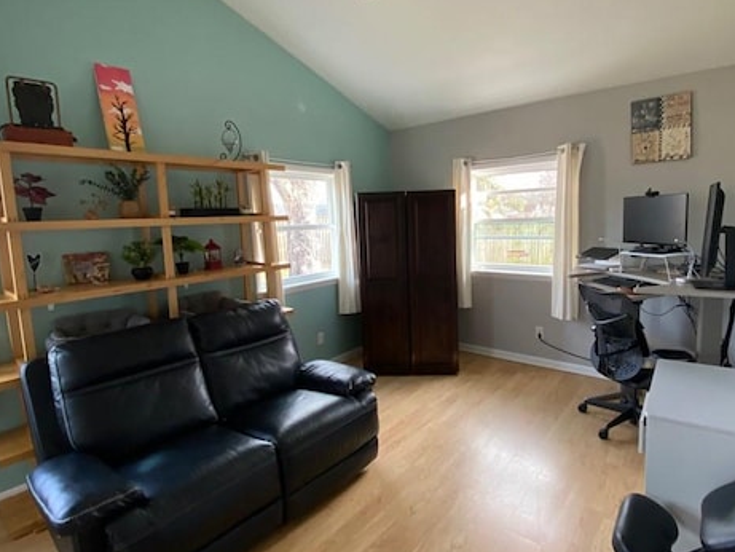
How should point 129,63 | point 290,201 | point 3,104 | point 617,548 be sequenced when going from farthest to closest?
point 290,201
point 129,63
point 3,104
point 617,548

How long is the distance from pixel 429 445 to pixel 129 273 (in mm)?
2204

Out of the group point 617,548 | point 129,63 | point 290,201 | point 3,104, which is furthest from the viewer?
point 290,201

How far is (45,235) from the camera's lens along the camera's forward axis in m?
2.46

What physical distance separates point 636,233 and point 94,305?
3.67 meters

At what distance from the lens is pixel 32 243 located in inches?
95.8

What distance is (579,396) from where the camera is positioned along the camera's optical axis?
3.20 meters

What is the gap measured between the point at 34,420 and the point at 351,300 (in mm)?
2569

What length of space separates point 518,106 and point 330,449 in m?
3.21

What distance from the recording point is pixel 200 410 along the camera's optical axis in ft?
7.28

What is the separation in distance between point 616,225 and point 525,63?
1471mm

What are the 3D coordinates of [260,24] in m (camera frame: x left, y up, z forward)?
(0.82, 1.97, 3.26)

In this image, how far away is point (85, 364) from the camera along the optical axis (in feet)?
6.53

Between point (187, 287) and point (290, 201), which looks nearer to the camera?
point (187, 287)

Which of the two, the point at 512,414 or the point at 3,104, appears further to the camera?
the point at 512,414

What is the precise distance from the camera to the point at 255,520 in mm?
1912

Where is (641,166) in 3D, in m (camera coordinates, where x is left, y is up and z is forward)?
(-2.13, 0.85, 3.08)

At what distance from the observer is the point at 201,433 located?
2133 mm

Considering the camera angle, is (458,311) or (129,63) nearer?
(129,63)

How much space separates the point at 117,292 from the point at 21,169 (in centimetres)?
82

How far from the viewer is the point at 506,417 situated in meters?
2.98

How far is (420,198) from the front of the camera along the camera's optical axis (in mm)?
3659

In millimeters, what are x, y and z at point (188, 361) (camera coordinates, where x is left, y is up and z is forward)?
(934, -446, 2298)
